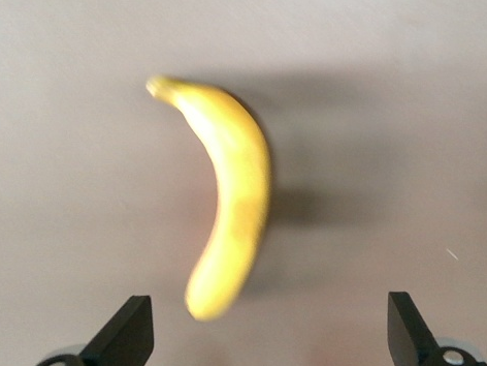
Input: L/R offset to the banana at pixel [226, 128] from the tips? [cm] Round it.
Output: 4 centimeters left
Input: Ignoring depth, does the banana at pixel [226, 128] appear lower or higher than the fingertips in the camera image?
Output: higher
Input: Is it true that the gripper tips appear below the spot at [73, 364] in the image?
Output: no
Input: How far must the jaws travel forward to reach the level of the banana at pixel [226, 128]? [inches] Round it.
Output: ~5 inches
